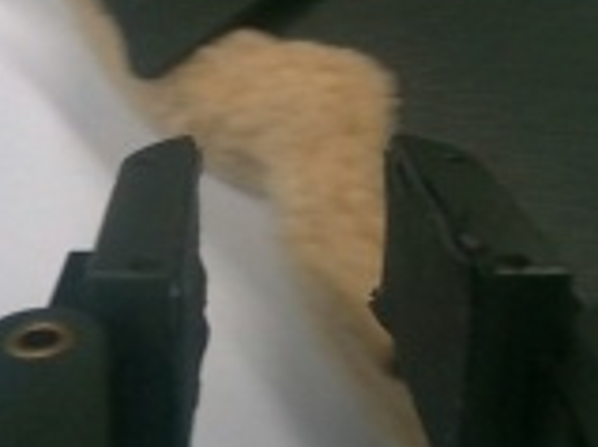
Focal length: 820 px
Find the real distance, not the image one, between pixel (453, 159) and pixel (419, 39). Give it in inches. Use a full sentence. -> The estimated distance from pixel (419, 39) to pixel (453, 159) is 2.9 inches.
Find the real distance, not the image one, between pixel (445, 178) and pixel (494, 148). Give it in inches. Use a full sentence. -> The estimated distance from pixel (494, 148) to pixel (445, 178) is 2.1 inches.
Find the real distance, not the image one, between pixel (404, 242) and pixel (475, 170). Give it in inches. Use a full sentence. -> The estimated distance from pixel (475, 170) to pixel (404, 242) is 0.4 inches.
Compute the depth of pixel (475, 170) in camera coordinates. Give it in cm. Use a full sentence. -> The range from the camera to pixel (475, 170) is 9.0 centimetres.
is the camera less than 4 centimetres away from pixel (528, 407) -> nope
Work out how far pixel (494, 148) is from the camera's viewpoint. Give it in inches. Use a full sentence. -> Looking through the camera, pixel (494, 148) is about 5.4 inches away.
